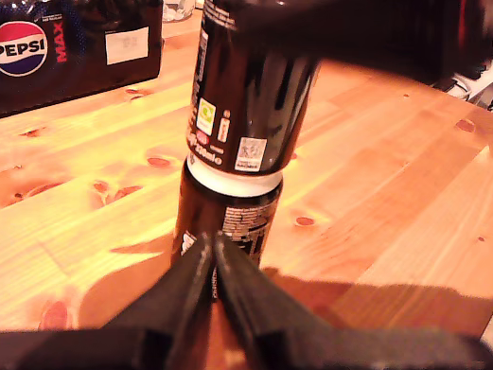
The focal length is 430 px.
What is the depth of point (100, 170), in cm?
40.8
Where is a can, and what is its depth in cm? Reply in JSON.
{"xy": [250, 91], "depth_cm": 19.9}
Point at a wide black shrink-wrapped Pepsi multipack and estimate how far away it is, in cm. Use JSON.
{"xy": [8, 28], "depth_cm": 41.9}
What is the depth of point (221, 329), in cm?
28.9
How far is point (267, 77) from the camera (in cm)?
19.4
